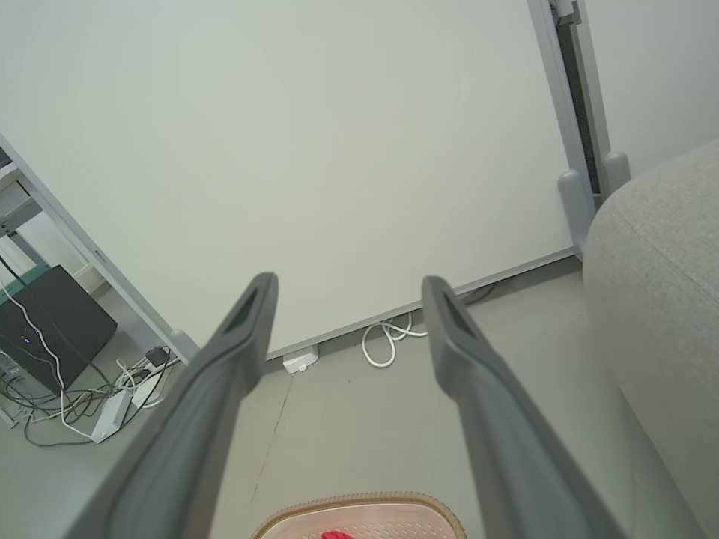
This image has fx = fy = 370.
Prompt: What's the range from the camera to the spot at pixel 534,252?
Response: 75.3 cm.

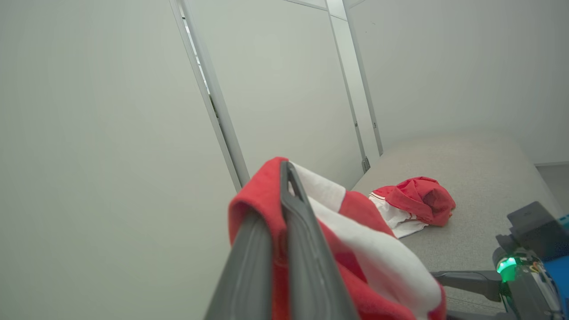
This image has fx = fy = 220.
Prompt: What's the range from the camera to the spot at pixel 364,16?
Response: 117.3 cm.

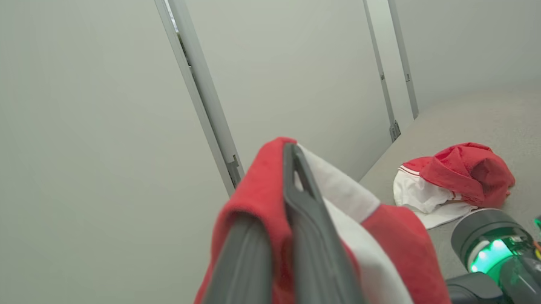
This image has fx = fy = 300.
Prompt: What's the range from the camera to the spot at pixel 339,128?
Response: 119.0 cm.

